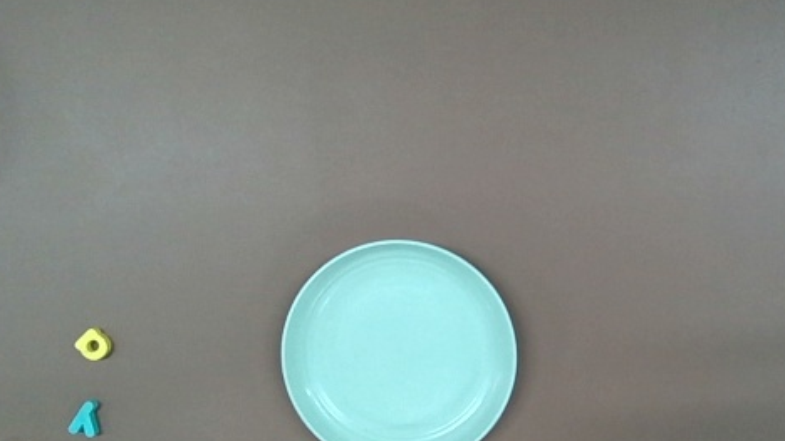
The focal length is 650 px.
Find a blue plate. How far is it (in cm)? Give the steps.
Position in the image: (400, 344)
Edges: (282, 355), (515, 355)
Span in the image = 515 - 282 = 233 px
Actual span ≈ 19.8 cm
Distance from the camera = focal length × actual span / span in the image = 650 × 19.8 / 233 = 55.2 cm
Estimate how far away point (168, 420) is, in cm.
58.2
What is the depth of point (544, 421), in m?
0.581
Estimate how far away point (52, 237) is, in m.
0.559
